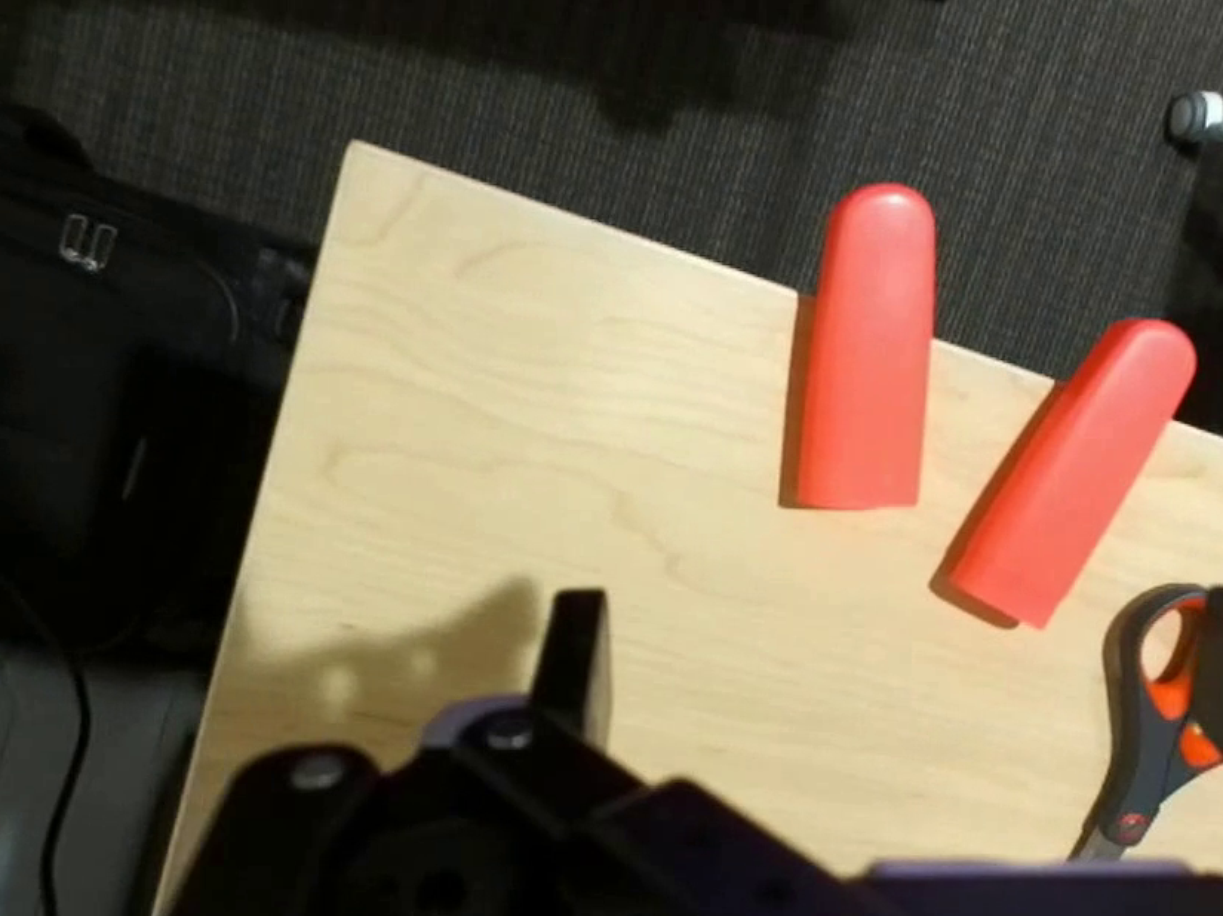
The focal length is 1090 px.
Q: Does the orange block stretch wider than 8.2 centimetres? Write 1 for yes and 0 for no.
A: 0
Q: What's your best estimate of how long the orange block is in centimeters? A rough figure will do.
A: I'd say 11 centimetres.
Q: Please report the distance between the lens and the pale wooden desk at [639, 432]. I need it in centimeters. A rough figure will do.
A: Approximately 37 centimetres.
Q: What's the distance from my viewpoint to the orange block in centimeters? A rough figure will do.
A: 36 centimetres, roughly.
